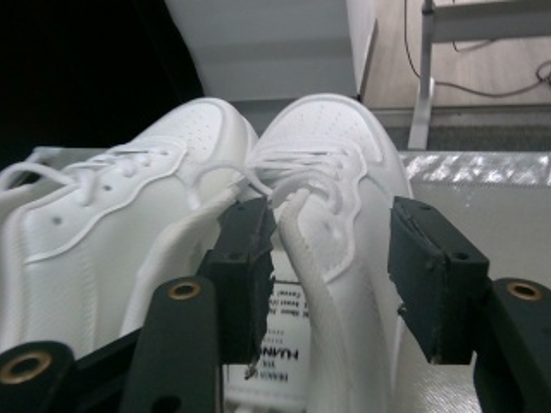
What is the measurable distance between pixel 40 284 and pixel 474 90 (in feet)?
5.993

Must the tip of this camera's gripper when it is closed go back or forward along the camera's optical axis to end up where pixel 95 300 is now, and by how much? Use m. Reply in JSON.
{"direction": "forward", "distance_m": 0.042}

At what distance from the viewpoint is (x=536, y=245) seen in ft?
0.636

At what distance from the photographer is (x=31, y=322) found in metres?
0.137

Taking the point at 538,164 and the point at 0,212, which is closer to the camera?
the point at 0,212

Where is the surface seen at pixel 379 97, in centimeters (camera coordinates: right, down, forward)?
(48.9, -51.2, 172.0)

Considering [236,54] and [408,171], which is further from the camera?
[236,54]

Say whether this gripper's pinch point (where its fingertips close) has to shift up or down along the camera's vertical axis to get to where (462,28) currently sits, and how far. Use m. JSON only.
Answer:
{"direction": "up", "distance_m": 0.675}

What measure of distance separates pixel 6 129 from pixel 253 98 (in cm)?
104.4

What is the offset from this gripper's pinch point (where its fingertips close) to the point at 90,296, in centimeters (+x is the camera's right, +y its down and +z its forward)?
(-8.9, 2.9, 4.0)

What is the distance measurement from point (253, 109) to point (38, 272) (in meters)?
1.727

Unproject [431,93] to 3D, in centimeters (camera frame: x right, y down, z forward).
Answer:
(68.3, -49.4, 159.2)

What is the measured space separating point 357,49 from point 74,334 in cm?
168.1

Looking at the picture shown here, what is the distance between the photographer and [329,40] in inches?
59.14

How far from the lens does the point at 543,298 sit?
2.52 inches

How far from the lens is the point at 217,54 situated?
1698 mm

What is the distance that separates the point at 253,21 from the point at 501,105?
3.545 ft

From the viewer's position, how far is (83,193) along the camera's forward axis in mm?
160

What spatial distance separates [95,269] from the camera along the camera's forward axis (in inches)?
6.07

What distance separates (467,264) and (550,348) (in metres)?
0.019

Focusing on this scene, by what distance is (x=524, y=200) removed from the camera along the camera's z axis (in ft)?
0.699

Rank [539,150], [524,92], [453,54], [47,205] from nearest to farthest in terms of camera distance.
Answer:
[47,205], [539,150], [524,92], [453,54]

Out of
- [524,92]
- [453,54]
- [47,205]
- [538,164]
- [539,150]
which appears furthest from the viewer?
[453,54]

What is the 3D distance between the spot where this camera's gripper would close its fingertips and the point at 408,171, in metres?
0.159

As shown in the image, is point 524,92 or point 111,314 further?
point 524,92

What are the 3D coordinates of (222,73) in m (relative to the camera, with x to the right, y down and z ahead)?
(-0.242, -0.626, 1.769)

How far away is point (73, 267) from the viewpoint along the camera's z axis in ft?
0.482
